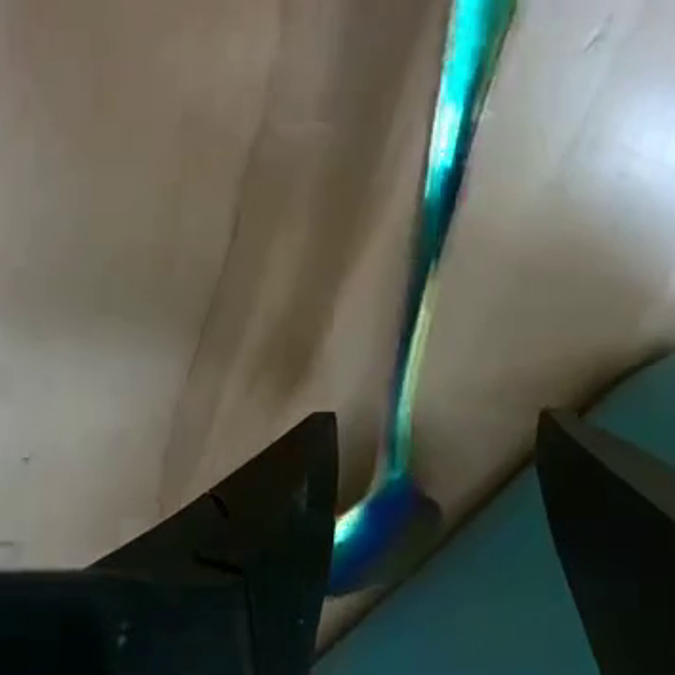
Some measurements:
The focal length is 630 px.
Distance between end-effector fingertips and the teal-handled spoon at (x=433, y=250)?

3.5 centimeters.

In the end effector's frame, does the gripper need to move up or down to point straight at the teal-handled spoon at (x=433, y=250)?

Up.

